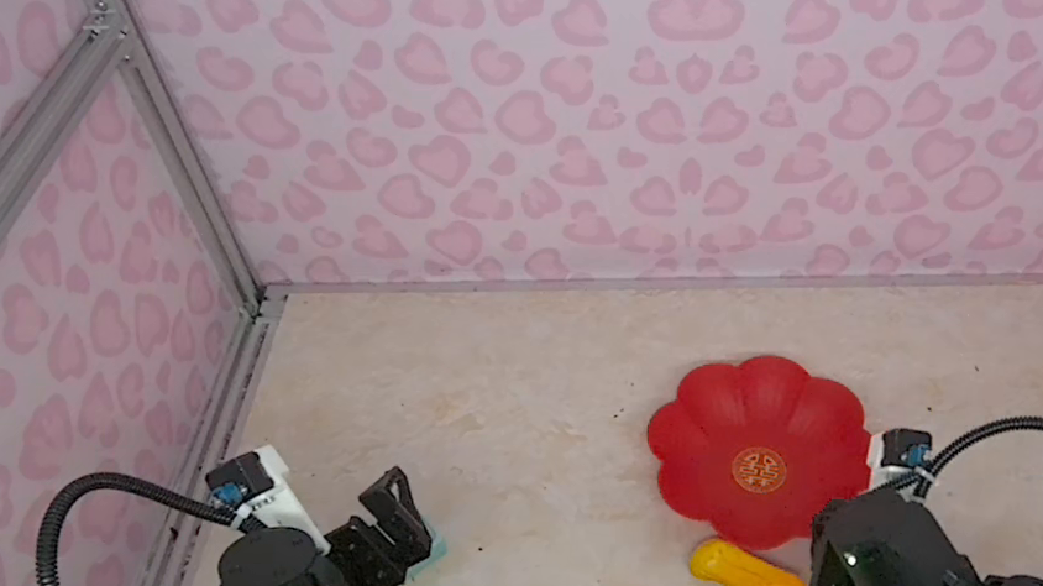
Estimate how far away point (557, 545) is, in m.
0.995
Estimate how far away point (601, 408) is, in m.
1.107
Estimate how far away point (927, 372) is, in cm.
114.6
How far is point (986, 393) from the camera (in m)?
1.121
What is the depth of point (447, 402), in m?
1.116
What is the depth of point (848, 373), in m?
1.136
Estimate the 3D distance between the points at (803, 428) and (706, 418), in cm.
11.6
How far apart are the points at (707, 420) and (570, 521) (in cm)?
19.9
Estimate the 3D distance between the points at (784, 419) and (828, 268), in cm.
27.8
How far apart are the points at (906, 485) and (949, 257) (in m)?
0.647
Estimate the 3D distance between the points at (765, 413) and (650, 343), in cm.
18.5
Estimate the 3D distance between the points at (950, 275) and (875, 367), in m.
0.221
